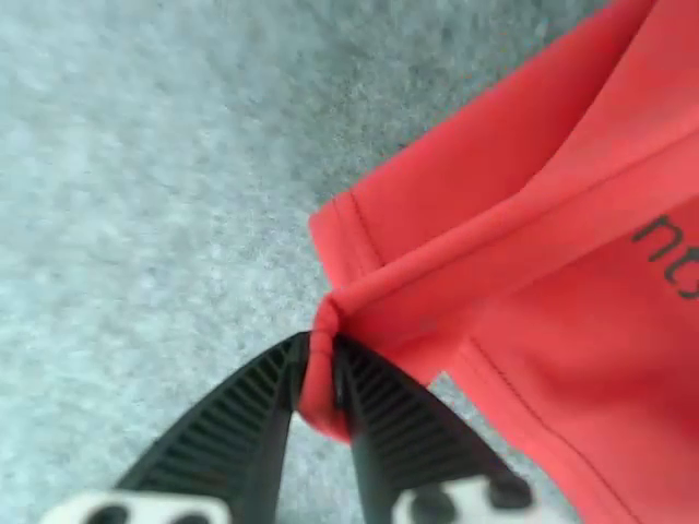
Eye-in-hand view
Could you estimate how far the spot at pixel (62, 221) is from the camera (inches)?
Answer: around 7.0 in
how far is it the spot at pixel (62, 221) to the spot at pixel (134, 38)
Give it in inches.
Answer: around 2.7 in
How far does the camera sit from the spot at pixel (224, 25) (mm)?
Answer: around 150 mm
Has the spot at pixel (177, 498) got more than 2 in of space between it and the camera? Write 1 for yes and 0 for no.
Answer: 1
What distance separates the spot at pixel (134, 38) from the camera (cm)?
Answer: around 15.4 cm
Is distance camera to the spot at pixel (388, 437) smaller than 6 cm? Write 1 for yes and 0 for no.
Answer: 0
